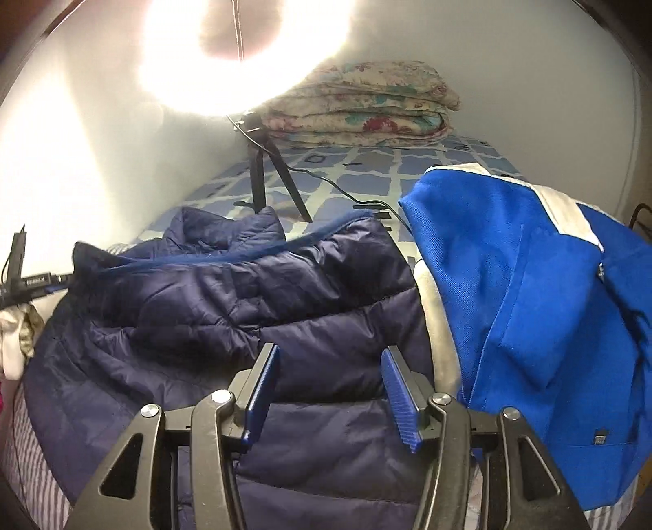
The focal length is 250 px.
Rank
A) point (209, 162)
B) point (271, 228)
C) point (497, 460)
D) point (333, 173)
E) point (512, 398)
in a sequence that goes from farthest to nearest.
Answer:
1. point (209, 162)
2. point (333, 173)
3. point (271, 228)
4. point (512, 398)
5. point (497, 460)

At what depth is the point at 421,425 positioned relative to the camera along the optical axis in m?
0.06

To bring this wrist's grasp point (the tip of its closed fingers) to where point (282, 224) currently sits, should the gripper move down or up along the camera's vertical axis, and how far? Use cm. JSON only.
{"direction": "up", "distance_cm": 12.9}

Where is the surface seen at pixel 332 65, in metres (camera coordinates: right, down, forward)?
(0.023, -0.694, 0.594)

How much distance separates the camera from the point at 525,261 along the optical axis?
0.12 meters

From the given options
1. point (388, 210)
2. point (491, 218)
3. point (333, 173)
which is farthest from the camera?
point (333, 173)

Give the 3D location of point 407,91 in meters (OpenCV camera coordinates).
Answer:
(0.251, -0.574, 0.580)

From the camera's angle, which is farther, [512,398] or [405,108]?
[405,108]

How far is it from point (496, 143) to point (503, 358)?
1.42m

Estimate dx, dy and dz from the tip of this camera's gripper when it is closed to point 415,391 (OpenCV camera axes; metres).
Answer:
(0.029, 0.001, -0.054)

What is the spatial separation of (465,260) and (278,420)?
15.9 cm

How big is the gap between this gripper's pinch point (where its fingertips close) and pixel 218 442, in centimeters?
8.4

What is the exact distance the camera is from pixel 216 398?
0.225 feet

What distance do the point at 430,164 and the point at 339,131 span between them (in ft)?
1.19

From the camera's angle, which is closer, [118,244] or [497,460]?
[497,460]

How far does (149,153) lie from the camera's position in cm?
55.0

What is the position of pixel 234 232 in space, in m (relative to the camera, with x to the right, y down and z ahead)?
(-0.137, -0.070, 0.357)

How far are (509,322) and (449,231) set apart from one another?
7.2cm

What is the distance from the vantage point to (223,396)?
2.75 inches

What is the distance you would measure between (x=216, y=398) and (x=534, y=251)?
18.9 cm

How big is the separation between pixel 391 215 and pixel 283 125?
2.088 ft

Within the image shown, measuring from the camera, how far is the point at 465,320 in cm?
11.4

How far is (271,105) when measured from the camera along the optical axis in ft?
2.38

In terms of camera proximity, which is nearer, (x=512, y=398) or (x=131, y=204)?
(x=512, y=398)

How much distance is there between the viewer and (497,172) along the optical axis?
0.54m

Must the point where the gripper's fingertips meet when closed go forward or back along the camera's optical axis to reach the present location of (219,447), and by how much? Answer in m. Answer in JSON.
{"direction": "back", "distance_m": 0.080}

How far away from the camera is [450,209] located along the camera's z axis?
0.16 meters
